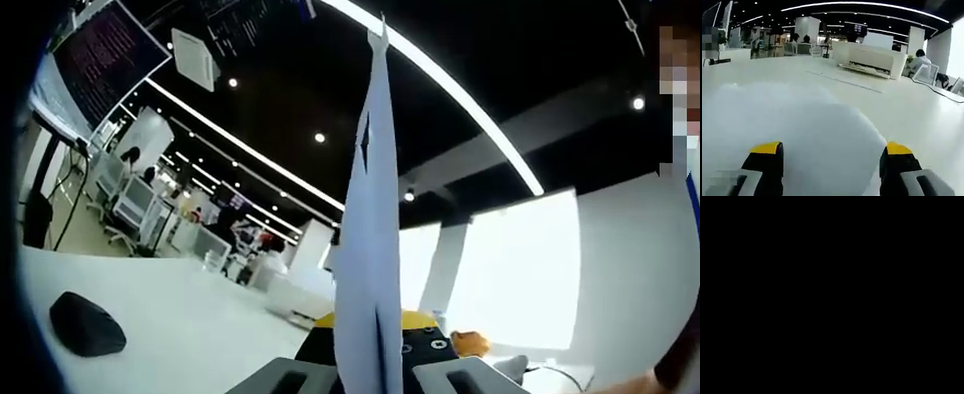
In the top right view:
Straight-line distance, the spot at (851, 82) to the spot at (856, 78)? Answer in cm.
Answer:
Estimated: 8.4 cm.
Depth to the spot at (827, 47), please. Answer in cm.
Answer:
Estimated at 344.0 cm.
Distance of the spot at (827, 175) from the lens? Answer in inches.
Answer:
The camera is 4.0 in from the spot at (827, 175).
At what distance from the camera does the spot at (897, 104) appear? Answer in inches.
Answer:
It's roughly 11.4 in from the lens.
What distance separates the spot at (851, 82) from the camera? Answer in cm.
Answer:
The camera is 40.9 cm from the spot at (851, 82).
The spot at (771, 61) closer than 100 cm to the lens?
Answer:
yes
